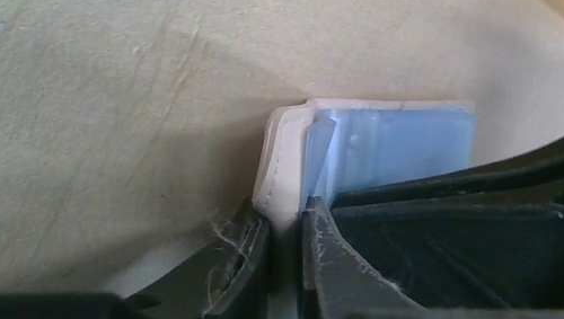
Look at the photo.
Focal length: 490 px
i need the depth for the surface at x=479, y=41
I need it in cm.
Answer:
The camera is 22.4 cm from the surface at x=479, y=41.
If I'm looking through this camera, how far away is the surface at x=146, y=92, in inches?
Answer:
The surface at x=146, y=92 sits about 5.2 in away.
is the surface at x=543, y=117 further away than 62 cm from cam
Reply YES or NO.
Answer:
NO
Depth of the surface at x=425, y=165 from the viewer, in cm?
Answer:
Roughly 21.2 cm.
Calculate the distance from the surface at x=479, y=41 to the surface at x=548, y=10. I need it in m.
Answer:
Around 0.072 m, point to point.
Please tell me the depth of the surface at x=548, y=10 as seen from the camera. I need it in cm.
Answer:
Depth: 25.9 cm.
